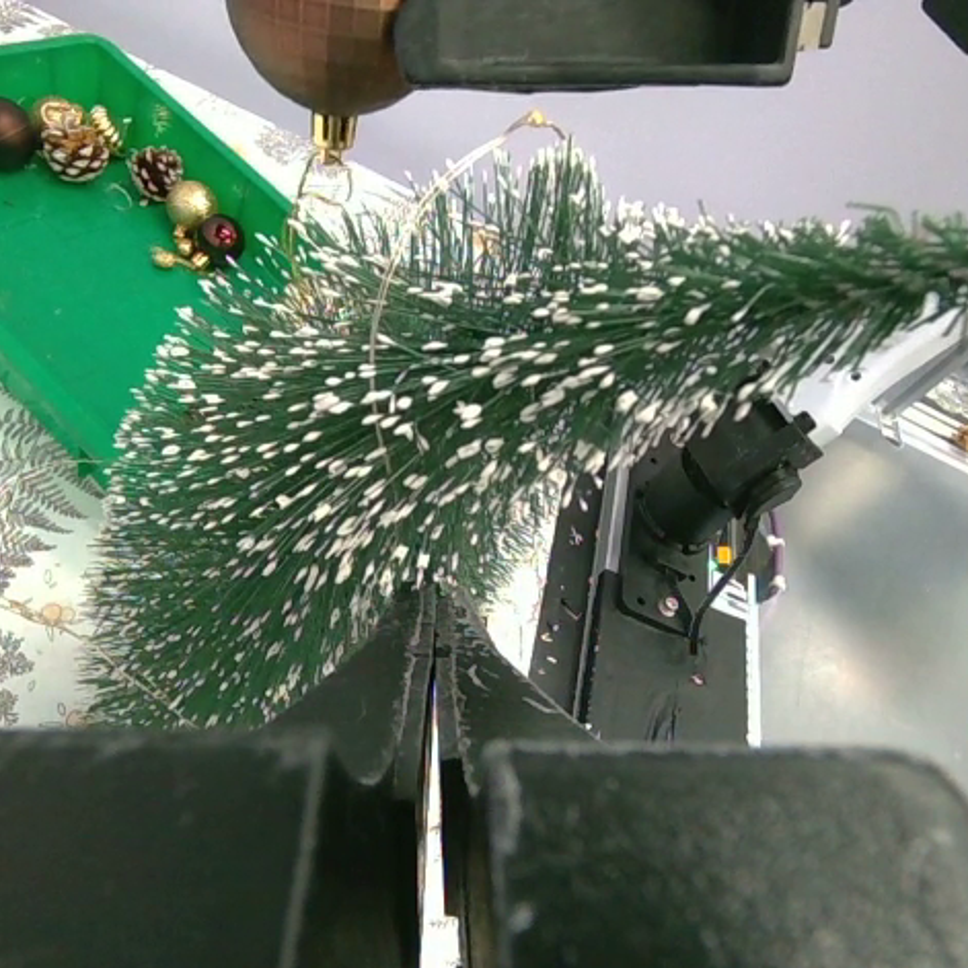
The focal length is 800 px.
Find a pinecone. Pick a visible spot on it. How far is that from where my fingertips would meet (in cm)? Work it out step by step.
Where the fingertips would meet: at (432, 604), depth ~ 14.9 cm
Pinecone: at (155, 165), depth ~ 60.3 cm
Ahead = object depth - fingertip depth = 60.3 - 14.9 = 45.4 cm
Right of the fingertips ~ -21.6 cm
Down from the fingertips ~ -27.3 cm
Total distance = sqrt(ahead**2 + right**2 + down**2) = sqrt(45.4**2 + (-21.6)**2 + (-27.3)**2) = 57.2 cm
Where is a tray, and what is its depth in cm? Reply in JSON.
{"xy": [31, 262], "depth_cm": 54.6}
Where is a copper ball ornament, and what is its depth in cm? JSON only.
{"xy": [323, 52], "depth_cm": 15.7}
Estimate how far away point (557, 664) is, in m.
0.529
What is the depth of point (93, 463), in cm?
46.0
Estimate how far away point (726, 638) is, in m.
0.580
